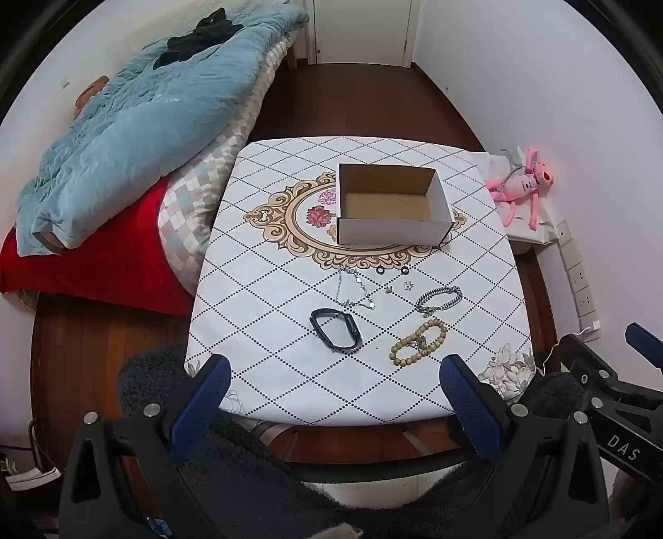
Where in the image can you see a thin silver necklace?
[352, 287]

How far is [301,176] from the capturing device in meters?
0.470

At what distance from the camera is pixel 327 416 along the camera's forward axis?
1.020 ft

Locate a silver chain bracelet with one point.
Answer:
(439, 299)

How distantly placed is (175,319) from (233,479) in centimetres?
76.8

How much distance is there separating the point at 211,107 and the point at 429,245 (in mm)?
563

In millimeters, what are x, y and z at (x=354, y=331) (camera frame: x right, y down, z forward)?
(29, 66, 336)

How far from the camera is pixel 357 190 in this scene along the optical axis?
0.444 metres

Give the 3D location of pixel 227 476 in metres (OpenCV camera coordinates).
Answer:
(-0.120, 0.220, 0.207)

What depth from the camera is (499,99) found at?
2.594 feet

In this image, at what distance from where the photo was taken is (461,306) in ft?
1.210

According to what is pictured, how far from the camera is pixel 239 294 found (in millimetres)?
377

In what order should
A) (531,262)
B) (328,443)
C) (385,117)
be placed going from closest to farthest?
(328,443) < (531,262) < (385,117)

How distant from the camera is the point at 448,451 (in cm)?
33.2

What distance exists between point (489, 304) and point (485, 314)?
20 mm

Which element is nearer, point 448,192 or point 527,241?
point 448,192

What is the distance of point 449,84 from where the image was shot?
1.195m

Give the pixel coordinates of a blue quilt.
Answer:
[124, 137]

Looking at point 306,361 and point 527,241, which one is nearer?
point 306,361

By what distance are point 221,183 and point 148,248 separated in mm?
220

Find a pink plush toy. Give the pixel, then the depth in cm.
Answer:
[524, 182], 69.6 cm

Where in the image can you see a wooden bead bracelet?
(419,343)

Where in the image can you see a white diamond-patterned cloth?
[289,331]
